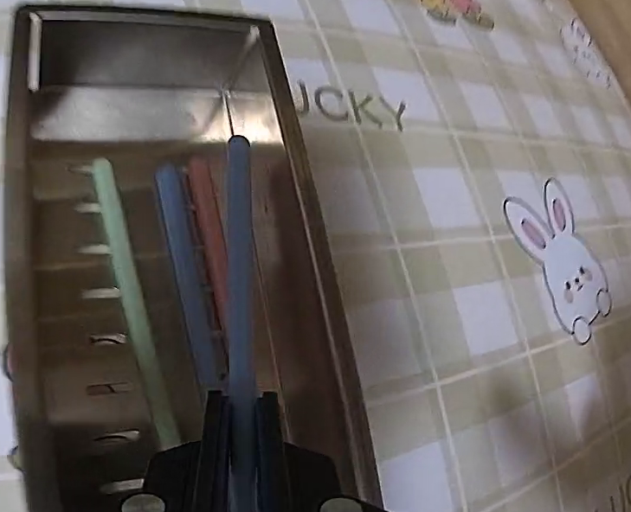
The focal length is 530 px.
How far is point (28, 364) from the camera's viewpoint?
113 mm

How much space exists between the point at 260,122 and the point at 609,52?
0.447 m

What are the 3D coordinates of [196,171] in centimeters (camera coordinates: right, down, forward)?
(-4.4, -3.2, 19.3)

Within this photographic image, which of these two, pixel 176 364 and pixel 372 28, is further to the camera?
pixel 372 28

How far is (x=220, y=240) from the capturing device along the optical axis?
0.616 feet

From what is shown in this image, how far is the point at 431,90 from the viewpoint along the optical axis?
28.8 centimetres

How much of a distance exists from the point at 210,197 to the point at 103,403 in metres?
0.083

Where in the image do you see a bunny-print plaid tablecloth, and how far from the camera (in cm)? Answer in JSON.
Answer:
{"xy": [460, 231], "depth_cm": 25.4}

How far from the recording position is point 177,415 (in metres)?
0.163

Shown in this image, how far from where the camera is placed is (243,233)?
0.146m

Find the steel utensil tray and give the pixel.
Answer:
(36, 214)

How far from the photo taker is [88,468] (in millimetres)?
144

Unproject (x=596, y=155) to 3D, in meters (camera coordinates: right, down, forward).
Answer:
(0.217, -0.076, 0.363)

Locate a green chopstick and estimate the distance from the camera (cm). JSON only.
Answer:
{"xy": [127, 274], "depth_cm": 16.9}

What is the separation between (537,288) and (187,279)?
0.616 feet

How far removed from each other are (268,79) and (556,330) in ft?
0.645

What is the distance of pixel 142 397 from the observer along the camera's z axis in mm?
160

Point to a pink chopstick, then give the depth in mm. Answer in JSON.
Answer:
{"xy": [211, 240], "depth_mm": 186}

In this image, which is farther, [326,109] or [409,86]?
[409,86]

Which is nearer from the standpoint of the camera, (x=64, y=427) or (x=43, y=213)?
(x=64, y=427)

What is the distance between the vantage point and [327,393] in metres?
0.156
